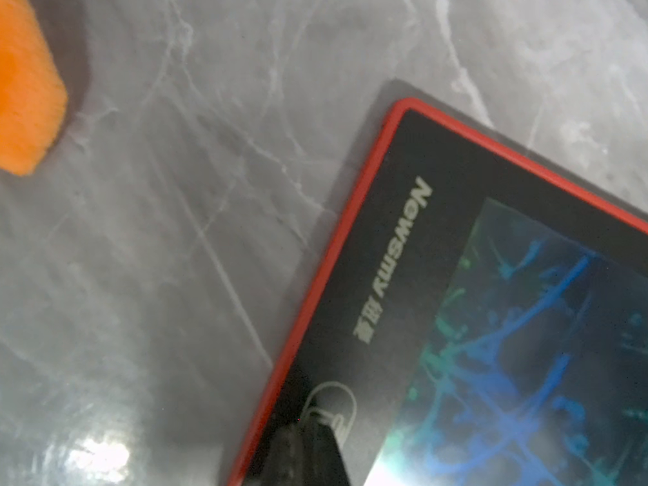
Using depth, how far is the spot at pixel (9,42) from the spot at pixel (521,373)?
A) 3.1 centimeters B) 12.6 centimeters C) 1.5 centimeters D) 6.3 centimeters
B
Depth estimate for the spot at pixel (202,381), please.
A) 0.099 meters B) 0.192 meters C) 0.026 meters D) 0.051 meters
A
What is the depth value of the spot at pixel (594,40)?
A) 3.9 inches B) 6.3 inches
A
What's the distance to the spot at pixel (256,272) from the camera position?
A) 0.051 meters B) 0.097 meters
B
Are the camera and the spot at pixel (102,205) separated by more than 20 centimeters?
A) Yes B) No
B
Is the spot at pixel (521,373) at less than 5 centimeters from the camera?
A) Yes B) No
B
